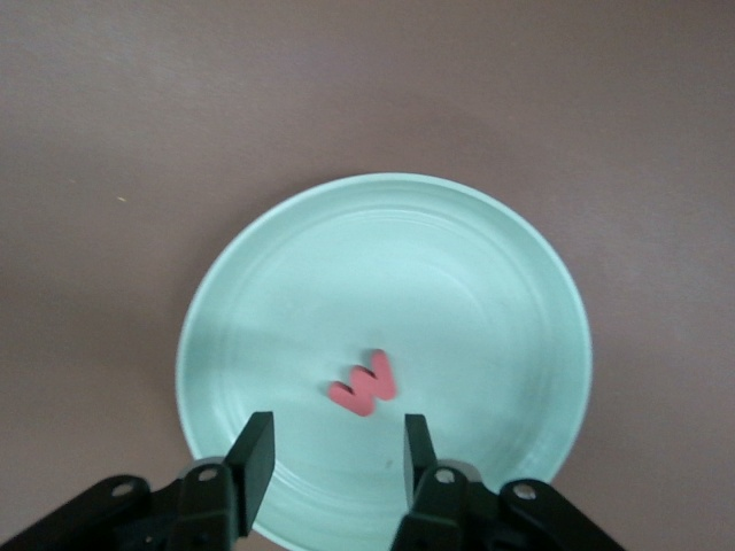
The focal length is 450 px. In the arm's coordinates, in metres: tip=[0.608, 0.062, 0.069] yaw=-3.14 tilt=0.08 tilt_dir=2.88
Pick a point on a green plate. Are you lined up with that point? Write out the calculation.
Green plate: pixel (482, 287)
Where the gripper would land: (337, 374)
Offset right in the image ≈ 0.075 m
Offset up in the image ≈ 0.045 m
Image right, in the arm's axes = (cos(yaw), sin(yaw)) = (cos(-3.14), sin(-3.14)) = (-1.000, -0.002)
Image up, in the arm's axes = (-sin(yaw), cos(yaw)) = (0.002, -1.000)
Move = offset right × image right + offset up × image up = 0.075 × (-1.000, -0.002) + 0.045 × (0.002, -1.000) = (-0.075, -0.045) m
New position = tip + move = (0.608, 0.062) + (-0.075, -0.045) = (0.533, 0.017) m
Distance to move = √((-0.075)² + (-0.045)²) = 0.087 m
Lined up (within 0.02 m)? 0.087 ≥ 0.02, so no
